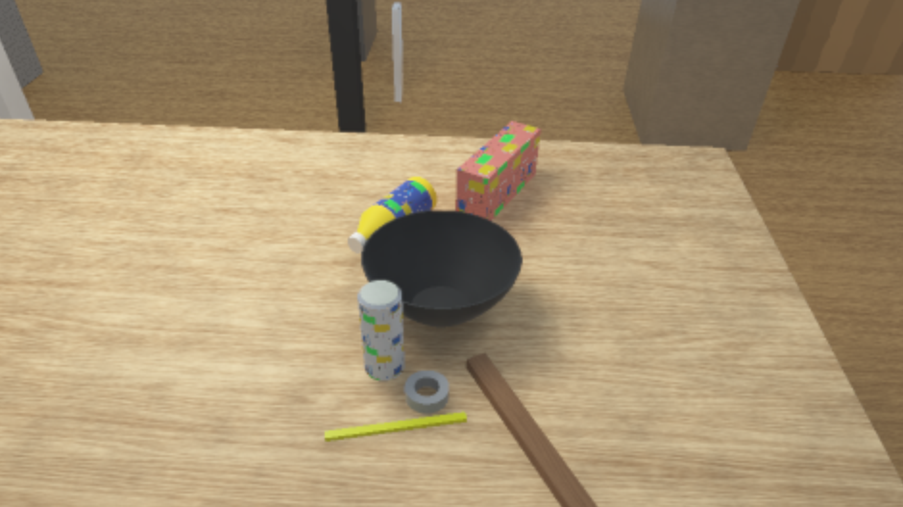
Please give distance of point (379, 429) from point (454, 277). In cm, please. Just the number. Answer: 30
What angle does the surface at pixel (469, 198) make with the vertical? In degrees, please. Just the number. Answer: 0
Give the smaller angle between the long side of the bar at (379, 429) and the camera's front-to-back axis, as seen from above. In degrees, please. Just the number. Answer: 78
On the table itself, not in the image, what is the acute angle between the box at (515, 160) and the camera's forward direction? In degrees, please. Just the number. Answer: 29
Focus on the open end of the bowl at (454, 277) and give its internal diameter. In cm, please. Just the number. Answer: 22
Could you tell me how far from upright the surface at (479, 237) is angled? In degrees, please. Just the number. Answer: 28
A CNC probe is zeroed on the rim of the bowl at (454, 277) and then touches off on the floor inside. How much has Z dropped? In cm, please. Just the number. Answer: 9
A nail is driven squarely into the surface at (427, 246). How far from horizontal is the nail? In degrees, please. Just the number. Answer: 36
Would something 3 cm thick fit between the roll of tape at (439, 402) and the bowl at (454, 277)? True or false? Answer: true
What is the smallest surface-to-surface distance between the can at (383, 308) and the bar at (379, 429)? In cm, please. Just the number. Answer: 7
